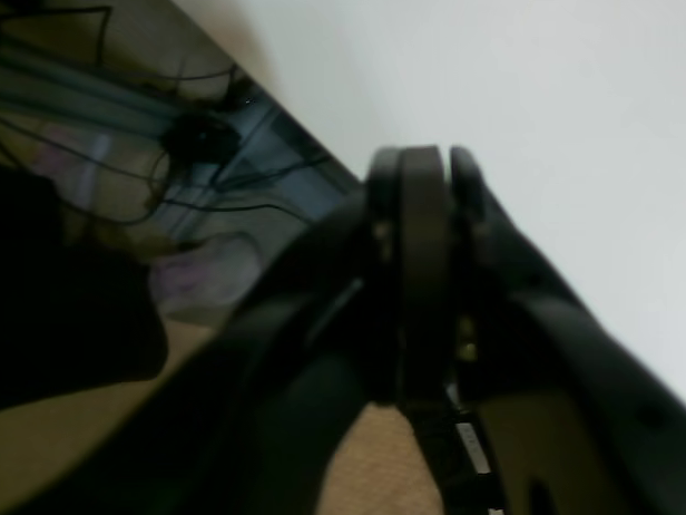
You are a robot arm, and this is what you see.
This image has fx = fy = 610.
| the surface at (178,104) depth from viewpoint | 0.729 m |
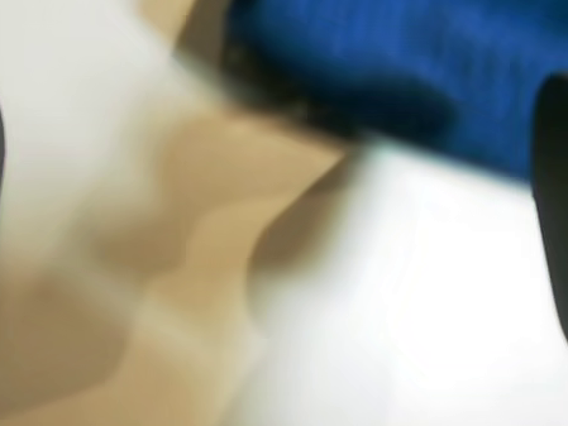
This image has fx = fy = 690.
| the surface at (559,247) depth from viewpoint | 0.086 m |
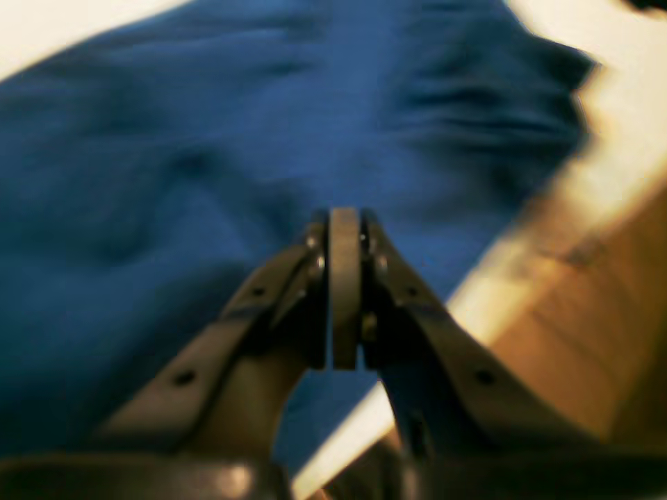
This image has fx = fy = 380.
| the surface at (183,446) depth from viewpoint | 0.052 m |
